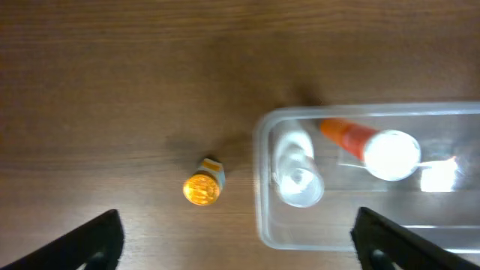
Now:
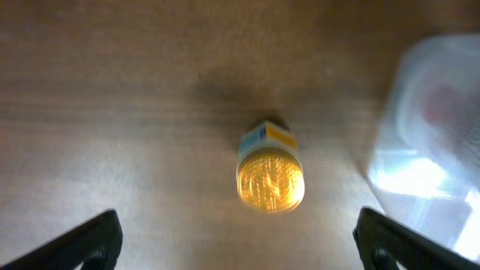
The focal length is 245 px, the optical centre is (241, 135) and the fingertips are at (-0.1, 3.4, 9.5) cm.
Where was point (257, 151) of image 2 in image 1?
[194, 173]
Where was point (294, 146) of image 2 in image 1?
[217, 170]
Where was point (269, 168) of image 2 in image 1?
[199, 181]
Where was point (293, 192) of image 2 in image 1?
[213, 192]
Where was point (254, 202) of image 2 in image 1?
[194, 199]
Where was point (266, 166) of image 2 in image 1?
[197, 180]
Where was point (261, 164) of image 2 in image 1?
[195, 180]
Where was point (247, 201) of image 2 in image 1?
[191, 199]
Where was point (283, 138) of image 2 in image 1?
[211, 166]
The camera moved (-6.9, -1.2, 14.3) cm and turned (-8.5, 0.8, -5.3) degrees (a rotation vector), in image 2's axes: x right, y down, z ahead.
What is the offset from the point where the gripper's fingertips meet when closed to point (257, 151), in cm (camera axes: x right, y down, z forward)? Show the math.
Match in image 1: (194, 173)
Lens distortion: small
Corrected for the turn = (194, 173) rotated by (8.5, -0.8, 5.3) degrees = (189, 132)
Shift in x = 189 - 257 = -68 px
Pixels from centre = 189 - 241 = -52 px
Depth = (focal length * move right - pixels from centre * move ahead) / shift = (245 * (-6.9) - (-52) * 14.3) / (-68) = (-1690.5 - (-743.6)) / (-68) = -946.9 / (-68) = 13.9 cm
Right of the camera = (x - centre x) * depth / focal length = (257 - 241) * 13.9 / 245 = 0.9 cm
Down from the camera = (y - centre y) * depth / focal length = (151 - 135) * 13.9 / 245 = 0.9 cm
From the fingertips = (right, down, depth) - fingertips = (0.9, 0.9, 13.9) - (-0.1, 3.4, 9.5) = (1.0, -2.5, 4.4) cm
Is that point where the fingertips would close? no
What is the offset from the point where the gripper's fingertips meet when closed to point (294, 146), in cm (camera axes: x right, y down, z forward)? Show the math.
Match in image 1: (217, 170)
Lens distortion: small
Corrected for the turn = (217, 170) rotated by (8.5, -0.8, 5.3) degrees = (212, 131)
Shift in x = 212 - 294 = -82 px
Pixels from centre = 212 - 241 = -29 px
Depth = (focal length * move right - pixels from centre * move ahead) / shift = (245 * (-6.9) - (-29) * 14.3) / (-82) = (-1690.5 - (-414.7)) / (-82) = -1275.8 / (-82) = 15.6 cm
Right of the camera = (x - centre x) * depth / focal length = (294 - 241) * 15.6 / 245 = 3.4 cm
Down from the camera = (y - centre y) * depth / focal length = (146 - 135) * 15.6 / 245 = 0.7 cm
From the fingertips = (right, down, depth) - fingertips = (3.4, 0.7, 15.6) - (-0.1, 3.4, 9.5) = (3.5, -2.7, 6.1) cm
Is that point where the fingertips would close? no
